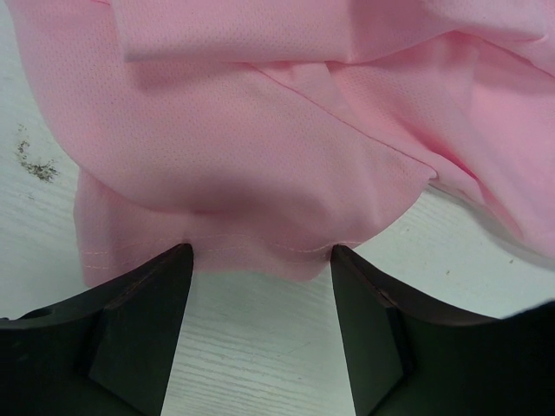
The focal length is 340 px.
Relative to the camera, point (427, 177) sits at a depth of 0.15 m.
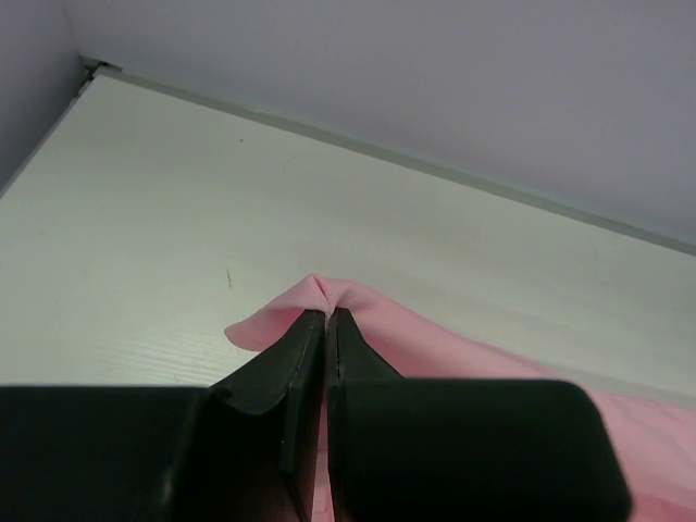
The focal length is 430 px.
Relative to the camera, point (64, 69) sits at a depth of 0.44 m.
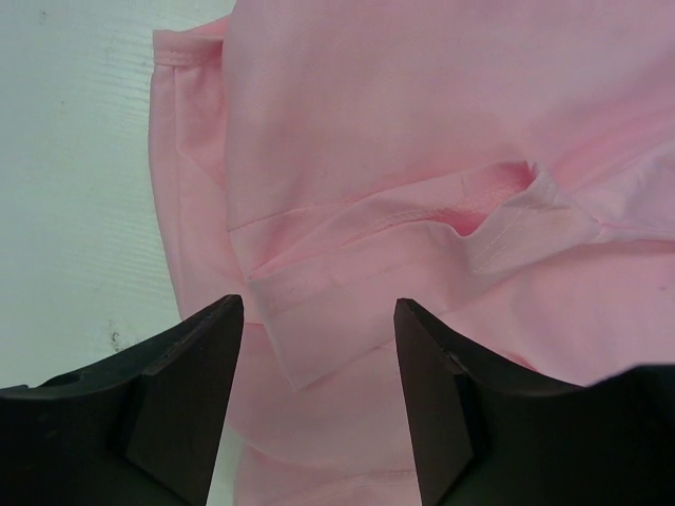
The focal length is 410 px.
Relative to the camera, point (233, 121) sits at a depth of 0.20 m.
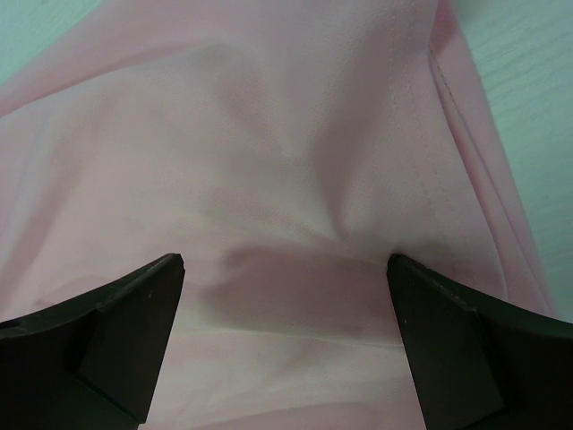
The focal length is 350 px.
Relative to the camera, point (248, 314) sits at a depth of 0.16 m.
